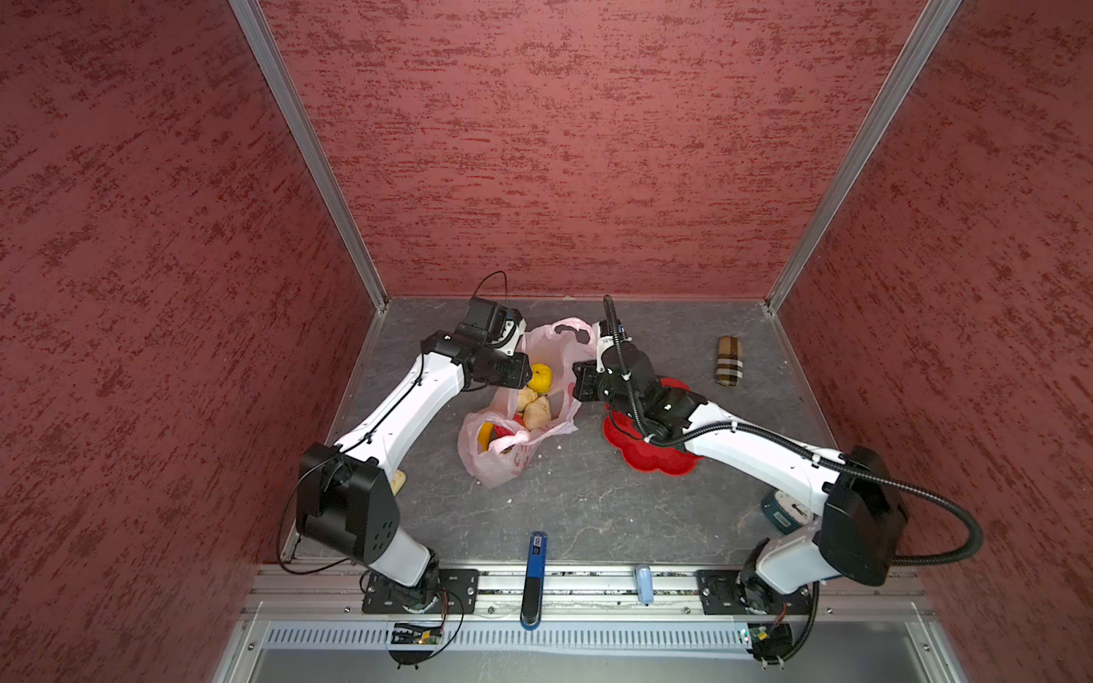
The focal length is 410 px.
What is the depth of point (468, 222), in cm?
106.4
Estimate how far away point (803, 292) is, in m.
1.157
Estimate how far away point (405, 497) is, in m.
0.869
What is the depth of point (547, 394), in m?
1.006
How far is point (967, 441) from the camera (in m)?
0.683
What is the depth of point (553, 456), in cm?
92.9
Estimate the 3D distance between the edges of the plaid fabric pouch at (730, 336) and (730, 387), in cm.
15.6
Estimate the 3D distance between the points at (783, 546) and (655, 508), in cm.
29.5
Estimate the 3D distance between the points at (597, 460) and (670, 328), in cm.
46.0
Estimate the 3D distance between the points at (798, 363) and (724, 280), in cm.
31.3
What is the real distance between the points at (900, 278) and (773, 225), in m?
0.332
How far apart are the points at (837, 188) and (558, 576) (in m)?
1.052
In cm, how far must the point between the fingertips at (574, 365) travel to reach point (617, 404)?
17.5
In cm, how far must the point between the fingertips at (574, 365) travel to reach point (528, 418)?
20.4
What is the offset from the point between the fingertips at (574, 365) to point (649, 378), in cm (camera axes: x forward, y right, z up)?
-20.0, 10.5, -0.6
